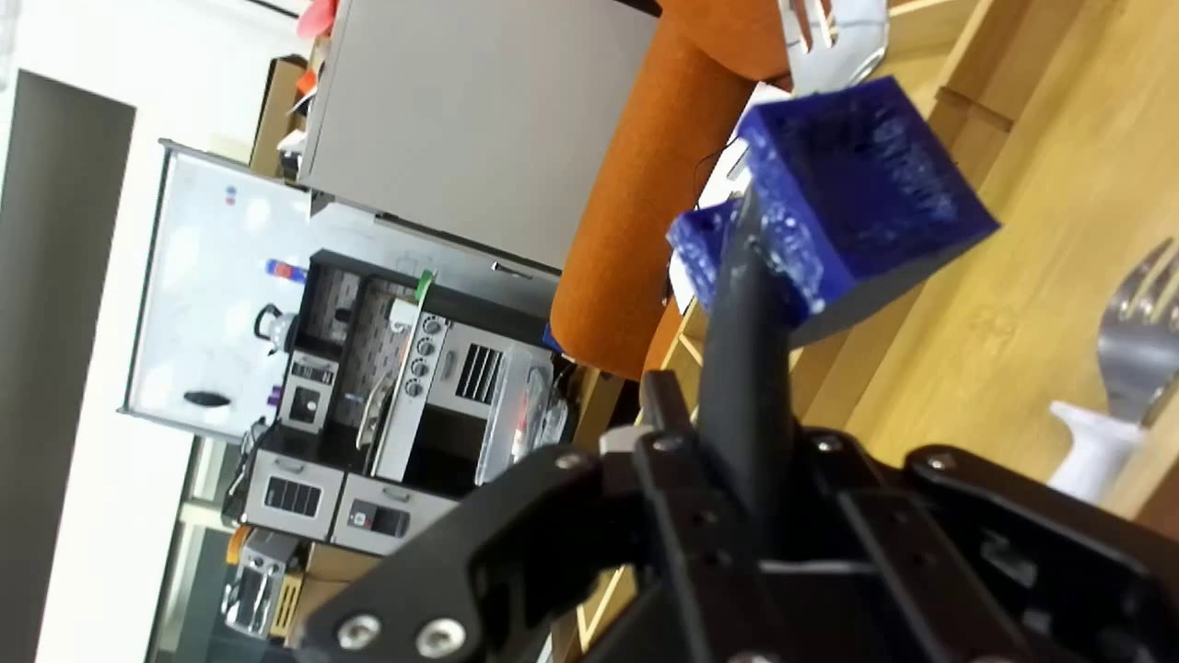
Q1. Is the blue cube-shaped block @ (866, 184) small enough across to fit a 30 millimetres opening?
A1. No.

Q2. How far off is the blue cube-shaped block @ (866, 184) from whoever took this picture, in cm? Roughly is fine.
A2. About 14 centimetres from the camera.

